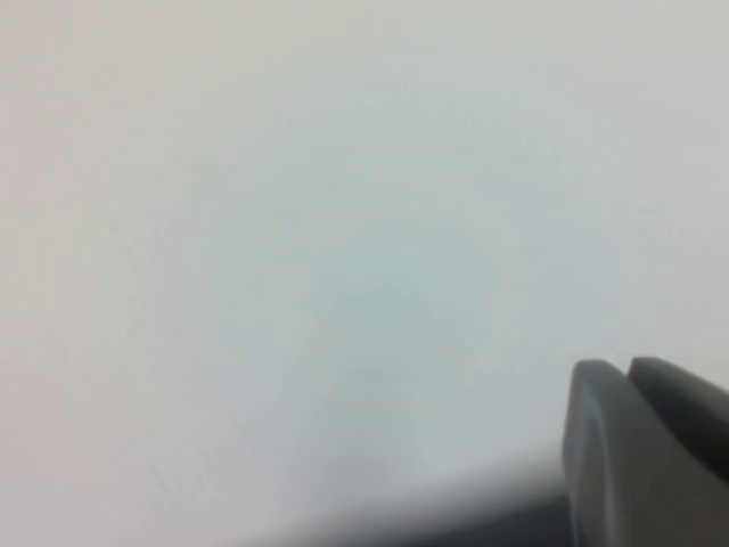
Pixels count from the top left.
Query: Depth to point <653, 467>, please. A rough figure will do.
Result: 8 cm
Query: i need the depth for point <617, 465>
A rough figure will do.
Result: 8 cm
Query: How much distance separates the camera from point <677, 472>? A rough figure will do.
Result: 7 cm
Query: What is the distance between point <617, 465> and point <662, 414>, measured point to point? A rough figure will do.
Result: 2 cm
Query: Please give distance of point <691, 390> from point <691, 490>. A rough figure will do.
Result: 3 cm
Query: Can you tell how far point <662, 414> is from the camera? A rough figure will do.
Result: 9 cm
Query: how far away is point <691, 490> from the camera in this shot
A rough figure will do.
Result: 7 cm
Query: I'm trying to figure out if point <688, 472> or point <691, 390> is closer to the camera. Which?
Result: point <688, 472>
